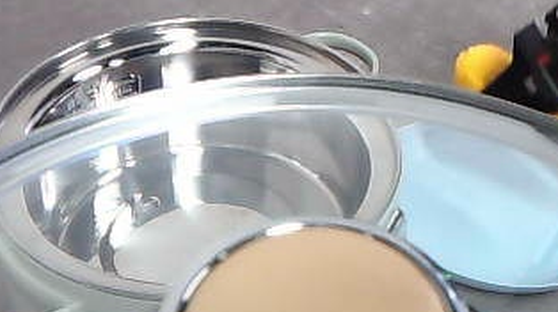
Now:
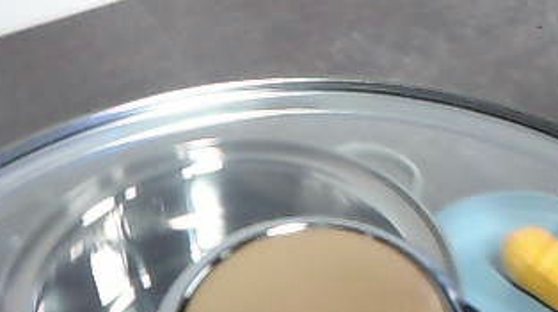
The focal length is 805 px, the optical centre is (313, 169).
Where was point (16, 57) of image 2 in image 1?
out of view
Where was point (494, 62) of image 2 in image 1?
out of view
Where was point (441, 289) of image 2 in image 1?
on the gripper
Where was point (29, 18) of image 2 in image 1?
out of view
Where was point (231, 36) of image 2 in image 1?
out of view
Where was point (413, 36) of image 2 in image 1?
out of view
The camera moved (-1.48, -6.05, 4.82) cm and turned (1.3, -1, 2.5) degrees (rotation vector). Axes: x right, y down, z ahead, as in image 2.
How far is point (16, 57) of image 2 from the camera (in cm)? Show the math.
In image 1: out of view, so can't triangulate
Estimated depth ≈ 78.8 cm
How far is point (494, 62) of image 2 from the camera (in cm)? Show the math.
In image 1: out of view, so can't triangulate
Estimated depth ≈ 78.6 cm
